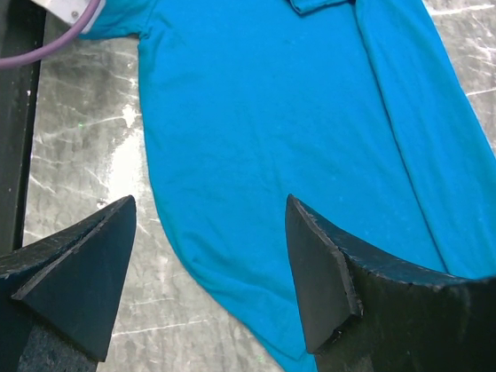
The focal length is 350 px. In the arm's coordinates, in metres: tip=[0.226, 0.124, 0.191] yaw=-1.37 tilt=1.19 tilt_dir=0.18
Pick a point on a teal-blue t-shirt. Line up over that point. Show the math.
Teal-blue t-shirt: pixel (297, 76)
Going straight down, the gripper lands at: (209, 244)
Error right in the picture ≈ 0.095 m
Error up in the picture ≈ 0.179 m
Picture right, in the arm's axes = (cos(yaw), sin(yaw)) = (cos(-1.37), sin(-1.37)) = (0.199, -0.980)
Picture up, in the arm's axes = (-sin(yaw), cos(yaw)) = (0.980, 0.199)
Move = error right * picture right + error up * picture up = 0.095 * (0.199, -0.980) + 0.179 * (0.980, 0.199) = (0.194, -0.057) m
Goal = tip + move = (0.226, 0.124) + (0.194, -0.057) = (0.420, 0.067) m
Length of the move = sqrt(0.194^2 + (-0.057)^2) = 0.202 m
Lined up to begin with (within 0.02 m)? 0.202 >= 0.02, so no
